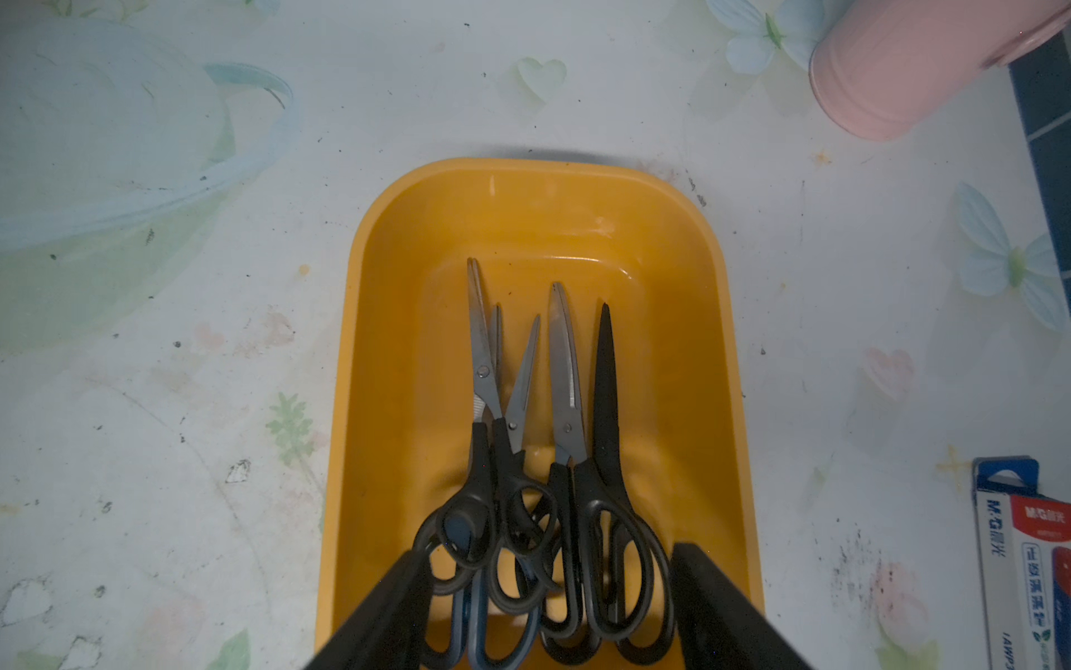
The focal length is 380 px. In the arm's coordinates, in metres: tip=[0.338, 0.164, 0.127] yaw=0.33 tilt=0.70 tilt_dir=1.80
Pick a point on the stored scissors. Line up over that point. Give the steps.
Stored scissors: pixel (559, 378)
Where the gripper would land: (525, 504)
Gap right in the picture ≈ 0.019 m
Gap up in the picture ≈ 0.060 m
Picture right, in the arm's axes = (cos(yaw), sin(yaw)) = (cos(0.33), sin(0.33)) = (0.946, 0.324)
Picture up, in the arm's axes = (-sin(yaw), cos(yaw)) = (-0.324, 0.946)
Move = gap right × picture right + gap up × picture up = 0.019 × (0.946, 0.324) + 0.060 × (-0.324, 0.946) = (-0.001, 0.063) m
Goal = tip + move = (0.338, 0.164) + (-0.001, 0.063) = (0.337, 0.227) m
Distance to move = √((-0.001)² + 0.063²) = 0.063 m
Already lined up (within 0.02 m)? 0.063 ≥ 0.02, so no
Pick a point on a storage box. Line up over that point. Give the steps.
Storage box: pixel (539, 168)
Where the gripper would land: (525, 504)
Gap right in the picture ≈ 0.001 m
Gap up in the picture ≈ 0.145 m
Picture right, in the arm's axes = (cos(yaw), sin(yaw)) = (cos(0.33), sin(0.33)) = (0.946, 0.324)
Picture up, in the arm's axes = (-sin(yaw), cos(yaw)) = (-0.324, 0.946)
Move = gap right × picture right + gap up × picture up = 0.001 × (0.946, 0.324) + 0.145 × (-0.324, 0.946) = (-0.046, 0.137) m
Goal = tip + move = (0.338, 0.164) + (-0.046, 0.137) = (0.292, 0.301) m
Distance to move = √((-0.046)² + 0.137²) = 0.145 m
Already lined up (within 0.02 m)? 0.145 ≥ 0.02, so no
